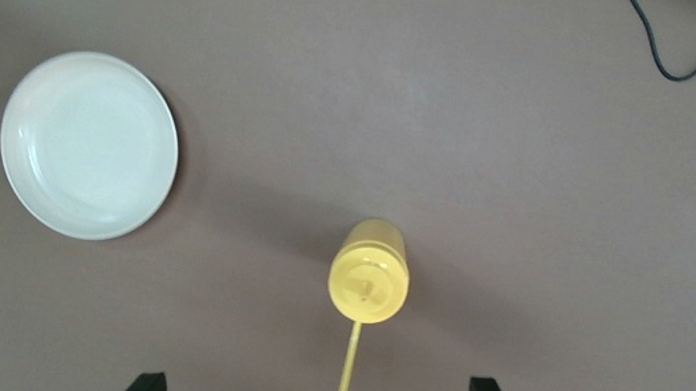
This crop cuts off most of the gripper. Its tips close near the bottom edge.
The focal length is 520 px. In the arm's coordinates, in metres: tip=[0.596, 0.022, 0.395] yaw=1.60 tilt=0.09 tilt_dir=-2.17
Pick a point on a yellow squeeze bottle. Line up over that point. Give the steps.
Yellow squeeze bottle: at (369, 273)
Where the gripper would land: (360, 260)
Offset right in the image ~ 0.007 m
Offset up in the image ~ -0.009 m
Image right, in the arm's axes = (cos(yaw), sin(yaw)) = (cos(1.60), sin(1.60)) = (-0.029, 1.000)
Image up, in the arm's axes = (-sin(yaw), cos(yaw)) = (-1.000, -0.029)
Move = offset right * image right + offset up * image up = 0.007 * (-0.029, 1.000) + (-0.009) * (-1.000, -0.029) = (0.009, 0.007) m
Target = tip + move = (0.596, 0.022) + (0.009, 0.007) = (0.605, 0.029) m
Distance to move = sqrt(0.009**2 + 0.007**2) = 0.011 m
Lined up before moving (within 0.02 m)? 0.011 < 0.02, so yes
